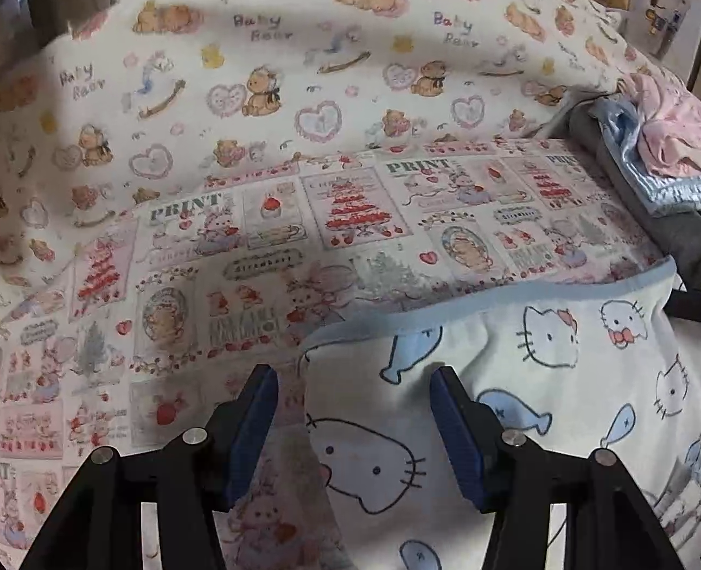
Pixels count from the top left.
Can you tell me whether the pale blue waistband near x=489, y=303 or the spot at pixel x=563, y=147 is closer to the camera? Looks like the pale blue waistband near x=489, y=303.
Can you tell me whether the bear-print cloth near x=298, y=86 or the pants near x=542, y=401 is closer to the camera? Looks like the pants.
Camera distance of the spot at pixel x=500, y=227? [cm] Approximately 20.3 cm.
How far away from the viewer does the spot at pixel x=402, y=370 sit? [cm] I'd say 11.1 cm.
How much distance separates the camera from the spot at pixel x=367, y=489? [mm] The depth is 95 mm.
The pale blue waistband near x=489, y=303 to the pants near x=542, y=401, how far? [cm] About 4.5 cm apart.
